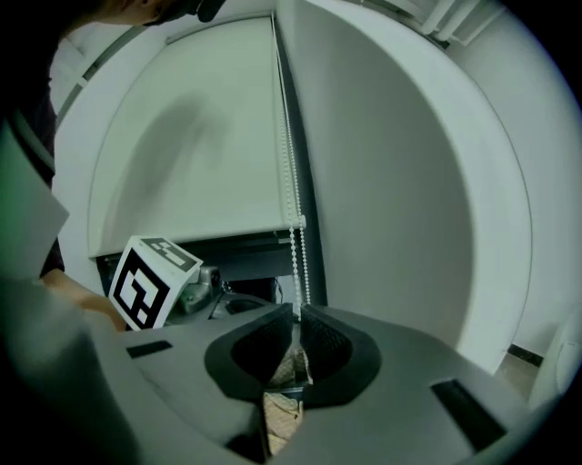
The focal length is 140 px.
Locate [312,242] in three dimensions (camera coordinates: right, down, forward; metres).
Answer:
(0.038, 0.022, 0.254)

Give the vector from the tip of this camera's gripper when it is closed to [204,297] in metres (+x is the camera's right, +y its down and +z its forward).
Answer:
(-0.082, 0.014, 0.011)

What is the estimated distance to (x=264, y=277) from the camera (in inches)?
12.00

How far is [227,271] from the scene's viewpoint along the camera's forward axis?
0.992 ft

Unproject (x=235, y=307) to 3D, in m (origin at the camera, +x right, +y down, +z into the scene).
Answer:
(-0.069, 0.092, 0.147)

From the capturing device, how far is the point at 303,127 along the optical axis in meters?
0.266

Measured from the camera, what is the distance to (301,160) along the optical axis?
0.853 ft

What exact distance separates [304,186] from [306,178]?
1.8 centimetres

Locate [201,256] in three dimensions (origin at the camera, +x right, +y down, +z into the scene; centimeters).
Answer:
(-22.4, 6.2, 30.1)

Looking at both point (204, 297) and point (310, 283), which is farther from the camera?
point (310, 283)

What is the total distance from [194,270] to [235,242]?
0.541 feet

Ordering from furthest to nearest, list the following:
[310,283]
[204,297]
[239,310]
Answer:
[310,283] → [239,310] → [204,297]

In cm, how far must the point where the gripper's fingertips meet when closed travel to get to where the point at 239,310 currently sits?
8.4

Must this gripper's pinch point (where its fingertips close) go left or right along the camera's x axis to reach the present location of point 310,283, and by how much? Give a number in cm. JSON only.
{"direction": "right", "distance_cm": 4.2}

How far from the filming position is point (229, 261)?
0.994 feet

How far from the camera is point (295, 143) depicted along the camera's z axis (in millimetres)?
261

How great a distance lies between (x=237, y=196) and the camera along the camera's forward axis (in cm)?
25.1

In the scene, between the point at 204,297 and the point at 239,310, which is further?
the point at 239,310

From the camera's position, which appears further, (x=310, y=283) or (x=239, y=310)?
(x=310, y=283)

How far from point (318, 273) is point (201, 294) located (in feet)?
0.648

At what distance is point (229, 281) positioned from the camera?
0.990 feet

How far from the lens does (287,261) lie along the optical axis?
308 mm

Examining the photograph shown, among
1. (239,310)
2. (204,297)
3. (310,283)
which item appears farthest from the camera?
(310,283)

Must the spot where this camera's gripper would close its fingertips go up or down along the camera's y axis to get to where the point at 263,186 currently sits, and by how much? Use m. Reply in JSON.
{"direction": "up", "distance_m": 0.139}

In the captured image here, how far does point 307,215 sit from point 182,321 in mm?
235

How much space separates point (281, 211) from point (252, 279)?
0.177 meters

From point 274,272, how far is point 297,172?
0.222 metres
